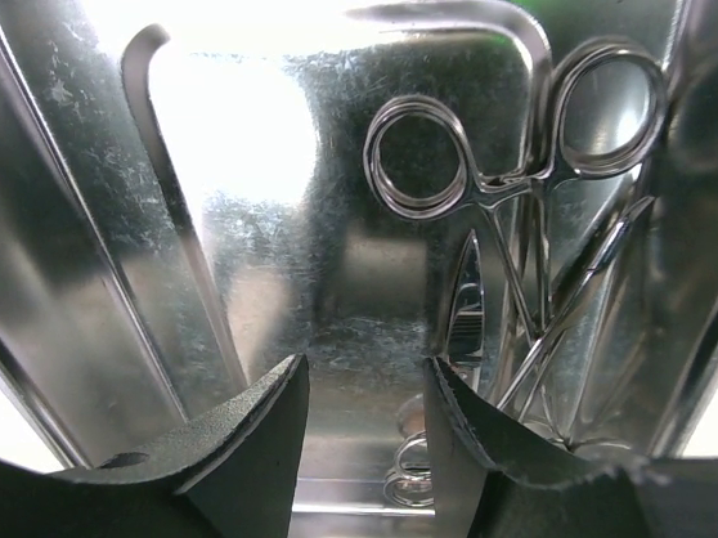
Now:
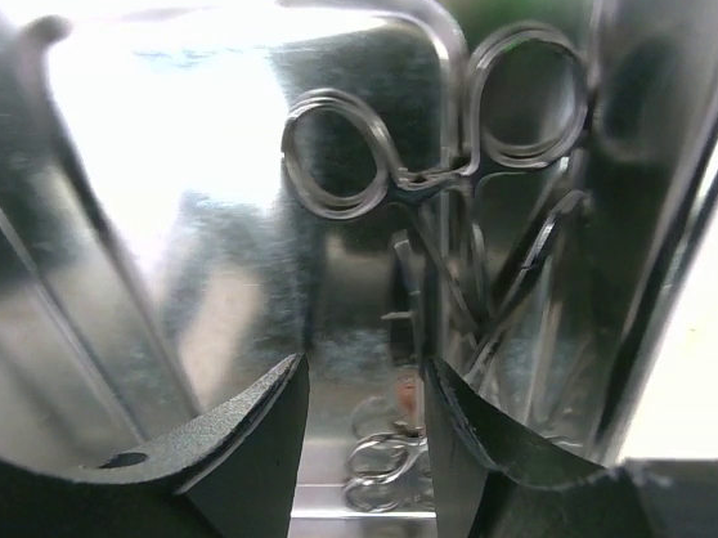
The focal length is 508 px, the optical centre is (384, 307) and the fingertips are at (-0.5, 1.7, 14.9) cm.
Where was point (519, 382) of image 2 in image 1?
[568, 383]
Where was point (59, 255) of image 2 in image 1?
[137, 247]
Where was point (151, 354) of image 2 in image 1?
[212, 346]
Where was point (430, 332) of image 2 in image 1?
[490, 330]
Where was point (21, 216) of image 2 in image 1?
[105, 209]
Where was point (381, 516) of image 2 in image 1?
[417, 513]
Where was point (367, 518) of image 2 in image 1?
[405, 514]
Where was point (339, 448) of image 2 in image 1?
[385, 444]
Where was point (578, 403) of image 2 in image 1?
[626, 406]
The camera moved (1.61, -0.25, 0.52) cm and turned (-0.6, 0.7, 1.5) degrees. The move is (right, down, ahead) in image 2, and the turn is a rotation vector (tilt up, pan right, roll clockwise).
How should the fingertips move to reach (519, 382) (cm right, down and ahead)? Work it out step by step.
Same point in image 1: (568, 383)
Lens distortion: small
Corrected for the turn = (568, 383) rotated by (0.6, -0.7, -1.5) degrees = (563, 373)
Shift in x = 563 - 519 = 44 px
Pixels from centre = 563 - 384 = 179 px
Depth = (focal length * move right - pixels from centre * move ahead) / shift = (508 * 1.61 - 179 * 0.52) / 44 = (817.88 - 93.08) / 44 = 724.8 / 44 = 16.5 cm
Right of the camera = (x - centre x) * depth / focal length = (519 - 384) * 16.5 / 508 = 4.4 cm
Down from the camera = (y - centre y) * depth / focal length = (382 - 307) * 16.5 / 508 = 2.4 cm
From the fingertips = (right, down, depth) - fingertips = (4.4, 2.4, 16.5) - (-0.5, 1.7, 14.9) = (4.9, 0.7, 1.6) cm
If I closed now, would that point be between the fingertips? maybe
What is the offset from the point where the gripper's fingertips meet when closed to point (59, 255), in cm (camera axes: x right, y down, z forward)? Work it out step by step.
Same point in image 1: (137, 247)
Lens distortion: small
Corrected for the turn = (137, 247) rotated by (0.6, -0.7, -1.5) degrees = (127, 248)
Shift in x = 127 - 59 = 68 px
Pixels from centre = 127 - 384 = -257 px
Depth = (focal length * move right - pixels from centre * move ahead) / shift = (508 * 1.61 - (-257) * 0.52) / 68 = (817.88 - (-133.64)) / 68 = 951.52 / 68 = 14.0 cm
Right of the camera = (x - centre x) * depth / focal length = (59 - 384) * 14.0 / 508 = -9.0 cm
Down from the camera = (y - centre y) * depth / focal length = (255 - 307) * 14.0 / 508 = -1.4 cm
From the fingertips = (right, down, depth) - fingertips = (-9.0, -1.4, 14.0) - (-0.5, 1.7, 14.9) = (-8.5, -3.1, -0.9) cm
If I closed now, would that point be between the fingertips? no
